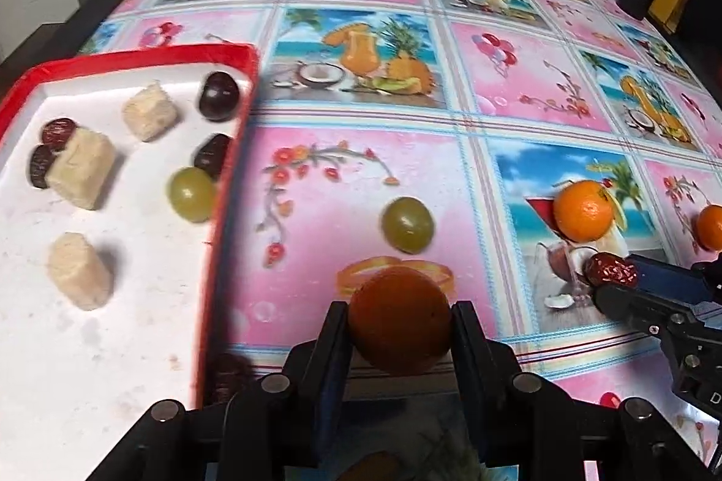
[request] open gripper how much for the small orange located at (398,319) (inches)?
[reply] 1.2 inches
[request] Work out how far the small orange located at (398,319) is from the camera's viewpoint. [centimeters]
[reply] 10.3 centimeters
